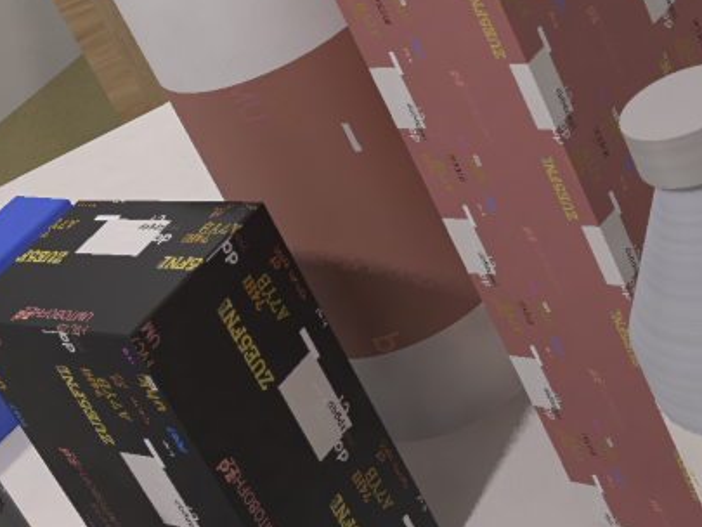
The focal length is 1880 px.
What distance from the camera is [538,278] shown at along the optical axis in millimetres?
536

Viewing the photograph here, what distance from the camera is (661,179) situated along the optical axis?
0.418 meters

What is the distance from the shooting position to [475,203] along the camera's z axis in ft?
1.744

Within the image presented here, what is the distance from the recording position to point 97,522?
615 mm

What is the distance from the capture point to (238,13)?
1.953 ft

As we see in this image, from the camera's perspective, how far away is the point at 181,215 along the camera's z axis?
0.571 metres

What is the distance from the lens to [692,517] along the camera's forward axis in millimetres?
565

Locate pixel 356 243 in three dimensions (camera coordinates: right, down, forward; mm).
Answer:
(2, -7, 638)

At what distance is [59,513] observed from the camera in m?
0.747

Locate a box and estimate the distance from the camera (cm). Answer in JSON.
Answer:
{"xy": [208, 430], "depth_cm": 54.3}
